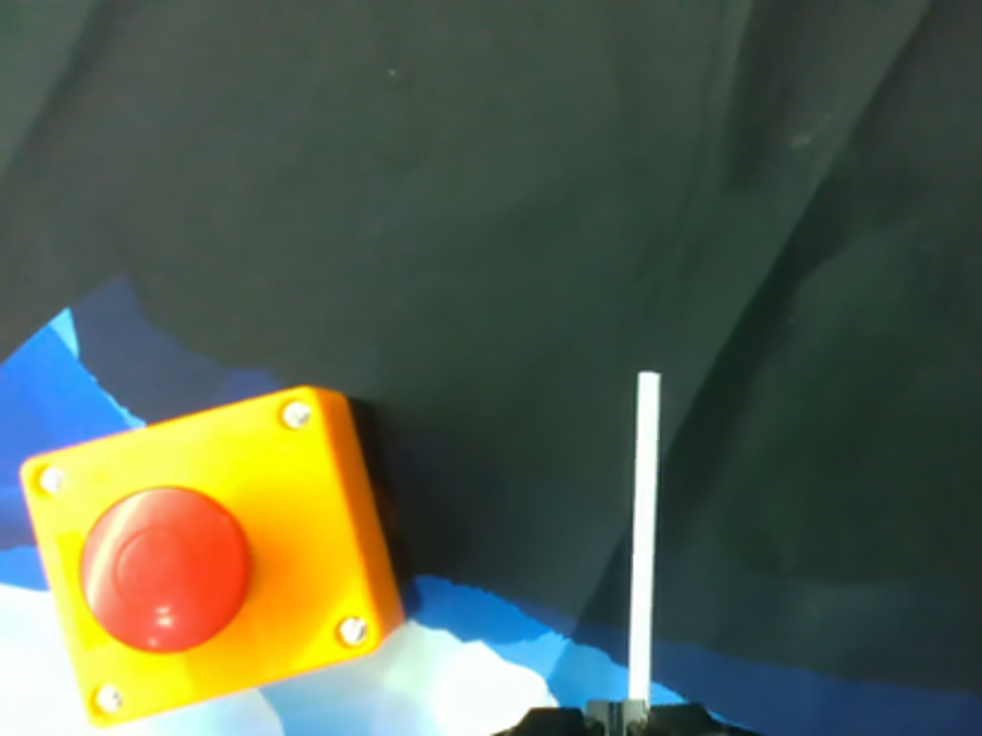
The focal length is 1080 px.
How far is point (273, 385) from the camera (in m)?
0.340
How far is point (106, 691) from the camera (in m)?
0.277
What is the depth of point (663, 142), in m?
0.345
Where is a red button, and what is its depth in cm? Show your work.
Position in the image: (168, 550)
Edge pixels: (82, 569), (249, 569)
Size in pixels = 249 − 82 = 167 px
True size ≈ 3.8 cm
Distance from the camera = focal length × true size ÷ size in pixels = 1080 × 3.8 ÷ 167 = 24.6 cm
